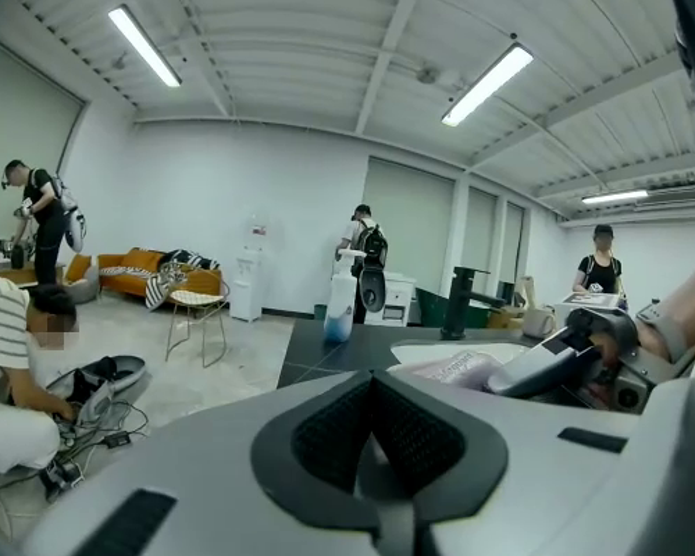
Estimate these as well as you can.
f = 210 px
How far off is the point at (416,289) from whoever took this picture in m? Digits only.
3.09
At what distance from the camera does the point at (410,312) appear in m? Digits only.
3.10
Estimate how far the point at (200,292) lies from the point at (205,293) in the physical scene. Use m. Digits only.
0.08
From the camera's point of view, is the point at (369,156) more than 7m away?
no
